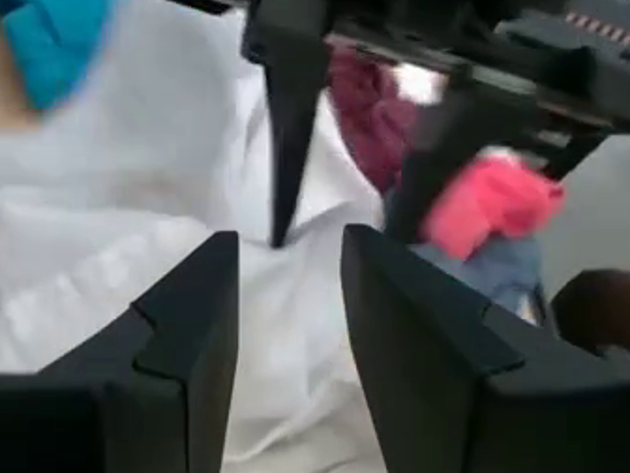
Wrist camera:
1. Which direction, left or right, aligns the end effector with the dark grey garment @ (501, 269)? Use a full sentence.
Horizontally, the dark grey garment @ (501, 269) is offset from the gripper to the right.
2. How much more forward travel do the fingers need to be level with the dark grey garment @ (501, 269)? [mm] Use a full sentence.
The along-axis distance from the fingertips to the dark grey garment @ (501, 269) works out to 273 mm.
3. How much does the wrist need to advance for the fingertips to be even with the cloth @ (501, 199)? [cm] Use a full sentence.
The remaining forward travel before the fingers are even with the cloth @ (501, 199) is 29.1 cm.
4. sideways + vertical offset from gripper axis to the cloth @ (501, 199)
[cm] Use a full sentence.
Move the gripper 17.1 cm to the right and 12.0 cm down.
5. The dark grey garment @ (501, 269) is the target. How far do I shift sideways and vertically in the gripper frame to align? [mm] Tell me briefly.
You'd move 170 mm to the right and 165 mm down.
